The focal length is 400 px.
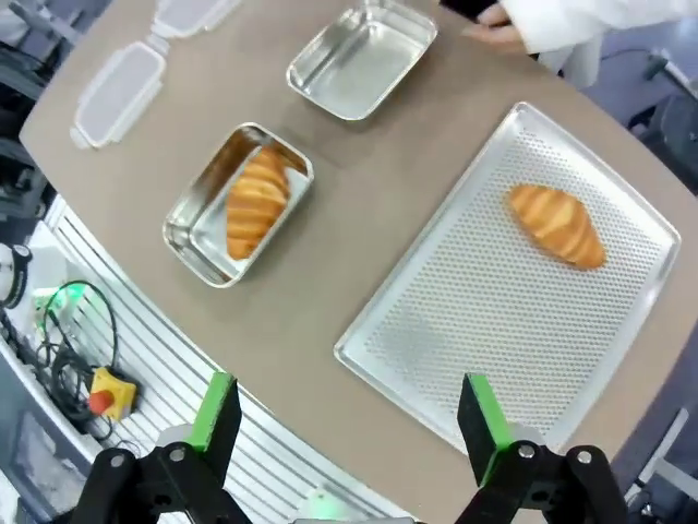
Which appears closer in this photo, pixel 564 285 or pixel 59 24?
pixel 564 285

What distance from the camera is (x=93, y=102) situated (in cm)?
55.9

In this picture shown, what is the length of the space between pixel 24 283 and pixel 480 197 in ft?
2.61

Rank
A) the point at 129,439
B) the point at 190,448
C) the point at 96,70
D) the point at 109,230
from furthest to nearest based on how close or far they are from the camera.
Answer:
1. the point at 129,439
2. the point at 96,70
3. the point at 109,230
4. the point at 190,448

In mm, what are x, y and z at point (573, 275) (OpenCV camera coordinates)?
(278, 8, 439)

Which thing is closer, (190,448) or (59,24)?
(190,448)

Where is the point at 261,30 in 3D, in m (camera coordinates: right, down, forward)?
(-0.137, -0.369, 0.521)

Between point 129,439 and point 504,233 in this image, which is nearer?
point 504,233

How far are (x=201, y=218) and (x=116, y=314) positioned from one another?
0.34 meters

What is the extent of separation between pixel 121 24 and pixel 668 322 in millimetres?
1054

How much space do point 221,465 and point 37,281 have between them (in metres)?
0.76

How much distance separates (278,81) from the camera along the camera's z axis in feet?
1.67

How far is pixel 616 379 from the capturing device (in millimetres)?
419

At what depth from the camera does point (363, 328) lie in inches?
18.39

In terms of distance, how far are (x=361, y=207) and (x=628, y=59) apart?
1728 millimetres

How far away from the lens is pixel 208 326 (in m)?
0.49

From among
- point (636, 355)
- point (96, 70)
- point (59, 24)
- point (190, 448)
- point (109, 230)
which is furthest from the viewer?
point (59, 24)

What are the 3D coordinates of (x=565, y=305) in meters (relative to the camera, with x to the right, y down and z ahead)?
(0.266, 0.044, 0.437)

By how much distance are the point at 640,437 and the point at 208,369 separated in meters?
1.57

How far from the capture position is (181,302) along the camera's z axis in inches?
19.77

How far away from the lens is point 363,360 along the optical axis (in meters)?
0.46

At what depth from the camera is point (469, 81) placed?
474mm

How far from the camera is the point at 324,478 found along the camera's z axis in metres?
0.59
